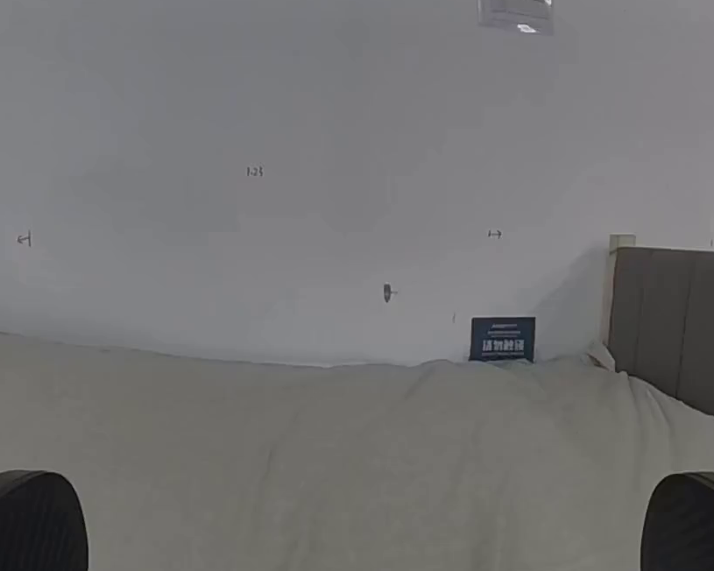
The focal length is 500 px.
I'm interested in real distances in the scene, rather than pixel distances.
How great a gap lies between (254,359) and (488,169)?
763mm

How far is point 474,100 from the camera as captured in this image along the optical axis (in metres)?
1.20

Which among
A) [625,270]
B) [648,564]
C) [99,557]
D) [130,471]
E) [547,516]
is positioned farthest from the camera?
[625,270]

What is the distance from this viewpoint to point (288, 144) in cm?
118.0

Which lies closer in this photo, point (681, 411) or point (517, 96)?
point (681, 411)

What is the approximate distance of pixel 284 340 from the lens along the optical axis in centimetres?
122.8

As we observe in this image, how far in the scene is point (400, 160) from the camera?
120.1 centimetres

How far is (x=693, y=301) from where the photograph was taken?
2.776ft

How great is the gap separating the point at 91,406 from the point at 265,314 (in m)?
0.53

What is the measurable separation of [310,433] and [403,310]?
54.8 centimetres

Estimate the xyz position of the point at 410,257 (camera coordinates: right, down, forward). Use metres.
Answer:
(0.133, -0.070, 1.228)

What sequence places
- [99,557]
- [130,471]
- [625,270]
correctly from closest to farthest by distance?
[99,557]
[130,471]
[625,270]

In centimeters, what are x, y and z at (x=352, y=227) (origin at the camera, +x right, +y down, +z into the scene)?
(-1.1, -14.2, 121.1)

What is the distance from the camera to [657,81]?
121.8cm

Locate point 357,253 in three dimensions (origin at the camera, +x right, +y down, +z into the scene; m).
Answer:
(0.002, -0.078, 1.219)

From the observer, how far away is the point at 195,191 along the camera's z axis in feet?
3.87

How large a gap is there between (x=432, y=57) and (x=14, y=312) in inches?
52.39

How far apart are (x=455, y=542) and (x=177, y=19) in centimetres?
129.4

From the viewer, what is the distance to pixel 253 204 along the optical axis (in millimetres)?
1190

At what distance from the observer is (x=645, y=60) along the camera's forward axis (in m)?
1.21

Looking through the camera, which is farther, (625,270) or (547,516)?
(625,270)

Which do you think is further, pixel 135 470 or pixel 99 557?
pixel 135 470

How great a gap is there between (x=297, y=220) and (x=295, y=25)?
50.3cm
